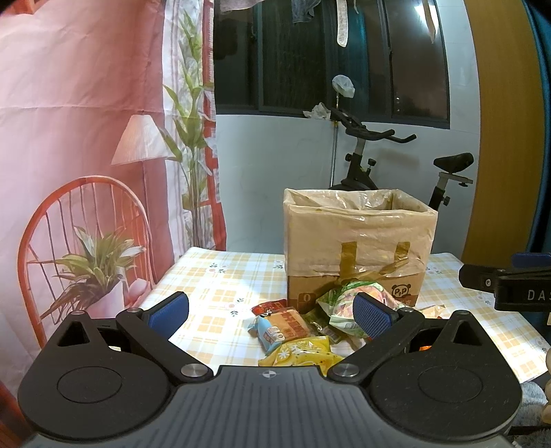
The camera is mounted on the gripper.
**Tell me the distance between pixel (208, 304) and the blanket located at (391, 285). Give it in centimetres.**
No blanket in view, so I can't say.

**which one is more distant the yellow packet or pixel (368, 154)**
Pixel (368, 154)

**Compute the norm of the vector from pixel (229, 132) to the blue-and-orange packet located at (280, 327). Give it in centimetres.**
Around 119.0 centimeters

